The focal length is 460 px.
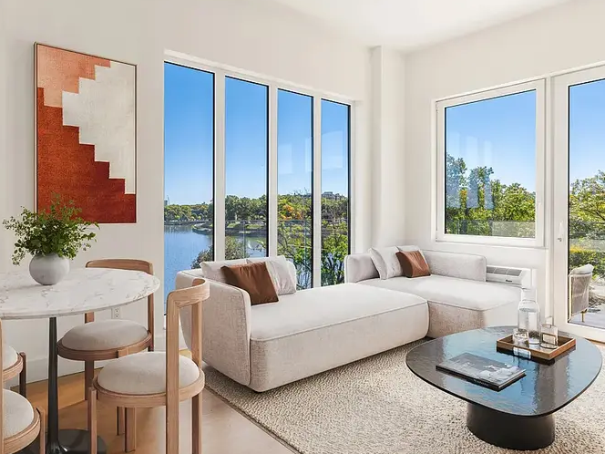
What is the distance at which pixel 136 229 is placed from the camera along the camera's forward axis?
3244 mm

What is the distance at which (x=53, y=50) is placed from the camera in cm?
279

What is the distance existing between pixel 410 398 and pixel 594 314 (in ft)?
7.52

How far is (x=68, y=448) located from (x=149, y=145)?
79.8 inches

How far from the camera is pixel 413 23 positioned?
14.3 ft

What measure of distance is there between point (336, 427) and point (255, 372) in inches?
22.5

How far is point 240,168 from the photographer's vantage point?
409 cm

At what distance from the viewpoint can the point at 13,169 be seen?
106 inches

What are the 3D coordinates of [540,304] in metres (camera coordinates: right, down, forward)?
(2.13, 0.69, 4.27)

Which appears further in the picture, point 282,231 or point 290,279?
point 282,231

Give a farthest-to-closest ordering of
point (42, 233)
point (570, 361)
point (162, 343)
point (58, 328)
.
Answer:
point (162, 343)
point (58, 328)
point (570, 361)
point (42, 233)

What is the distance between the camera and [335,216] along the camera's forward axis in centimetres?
499

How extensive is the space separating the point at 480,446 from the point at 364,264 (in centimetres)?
234

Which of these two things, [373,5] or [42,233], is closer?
[42,233]

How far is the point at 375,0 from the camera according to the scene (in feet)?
12.6

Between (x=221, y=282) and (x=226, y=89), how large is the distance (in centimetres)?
182

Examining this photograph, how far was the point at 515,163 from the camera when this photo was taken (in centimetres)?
454

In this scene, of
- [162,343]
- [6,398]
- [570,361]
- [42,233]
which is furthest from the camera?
[162,343]

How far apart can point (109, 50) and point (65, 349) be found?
80.9 inches

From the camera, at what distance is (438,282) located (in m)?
4.29

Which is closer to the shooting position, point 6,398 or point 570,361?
point 6,398

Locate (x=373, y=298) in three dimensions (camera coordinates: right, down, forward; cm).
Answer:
(53, 54, 354)

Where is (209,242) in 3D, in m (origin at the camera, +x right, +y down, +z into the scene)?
(-0.81, 0.13, 3.92)
